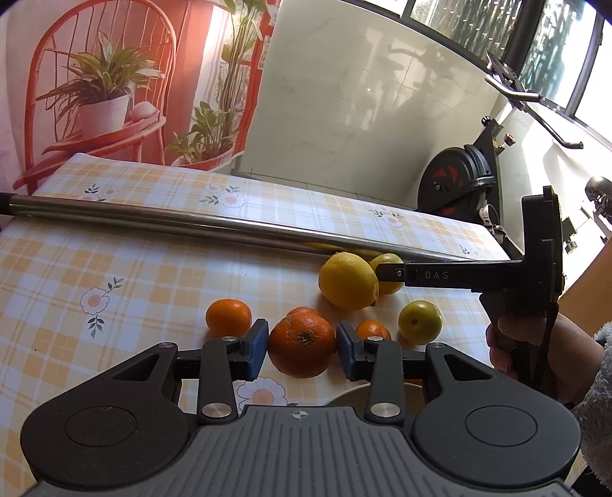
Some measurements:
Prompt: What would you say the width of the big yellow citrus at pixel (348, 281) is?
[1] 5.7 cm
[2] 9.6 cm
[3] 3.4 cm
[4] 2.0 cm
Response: 1

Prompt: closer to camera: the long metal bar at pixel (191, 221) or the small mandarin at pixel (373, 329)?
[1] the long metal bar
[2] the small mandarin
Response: 2

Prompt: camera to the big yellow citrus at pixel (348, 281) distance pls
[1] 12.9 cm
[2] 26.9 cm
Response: 2

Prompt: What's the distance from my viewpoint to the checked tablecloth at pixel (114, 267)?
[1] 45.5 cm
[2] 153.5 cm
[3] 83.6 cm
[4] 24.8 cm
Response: 4

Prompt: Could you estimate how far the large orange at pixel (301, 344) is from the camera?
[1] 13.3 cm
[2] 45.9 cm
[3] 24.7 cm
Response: 1

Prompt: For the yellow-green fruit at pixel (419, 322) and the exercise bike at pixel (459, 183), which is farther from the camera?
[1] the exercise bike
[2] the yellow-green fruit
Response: 1

